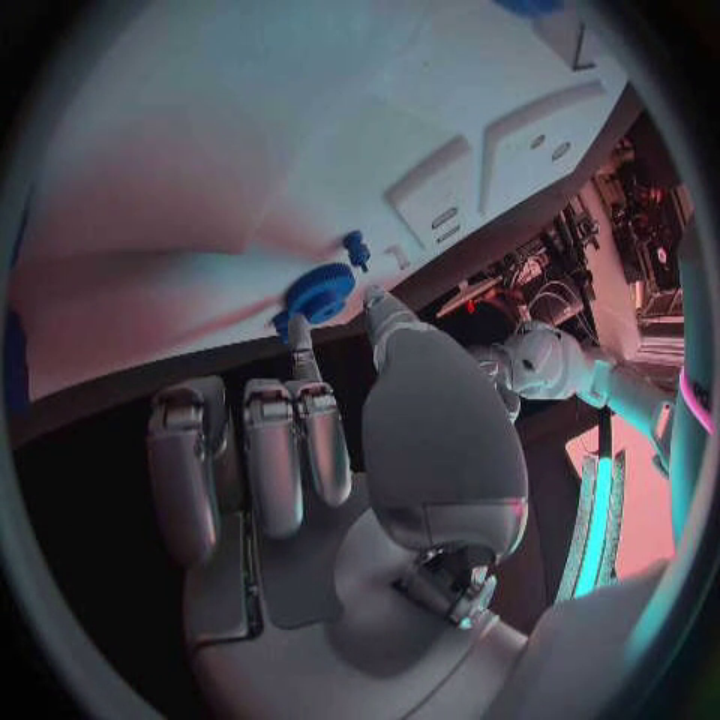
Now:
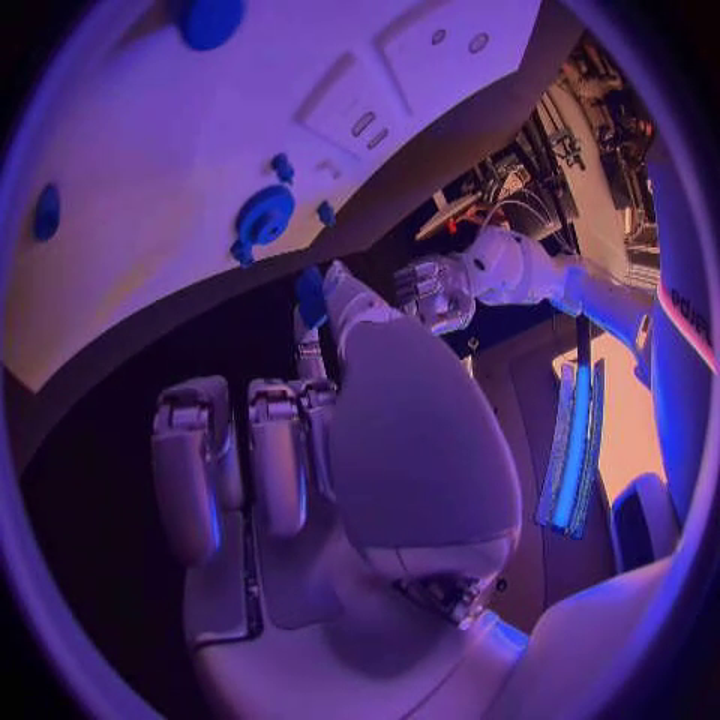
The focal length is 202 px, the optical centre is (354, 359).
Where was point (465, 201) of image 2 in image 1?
[486, 284]
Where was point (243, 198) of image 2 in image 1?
[303, 271]
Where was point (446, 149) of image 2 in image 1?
[491, 242]
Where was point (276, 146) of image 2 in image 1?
[353, 223]
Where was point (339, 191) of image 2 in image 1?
[393, 277]
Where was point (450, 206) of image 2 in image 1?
[471, 288]
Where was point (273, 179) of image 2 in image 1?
[341, 258]
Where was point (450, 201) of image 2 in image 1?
[472, 284]
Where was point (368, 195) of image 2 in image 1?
[414, 282]
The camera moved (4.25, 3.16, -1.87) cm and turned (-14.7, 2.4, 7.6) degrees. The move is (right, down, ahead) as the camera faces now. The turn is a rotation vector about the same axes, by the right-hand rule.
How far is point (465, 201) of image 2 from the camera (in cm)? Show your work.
Same point in image 1: (486, 284)
Lens distortion: too large to triangulate
Estimated depth ≈ 114.9 cm
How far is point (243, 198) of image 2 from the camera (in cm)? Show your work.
Same point in image 1: (303, 271)
Lens distortion: too large to triangulate
Estimated depth ≈ 13.3 cm
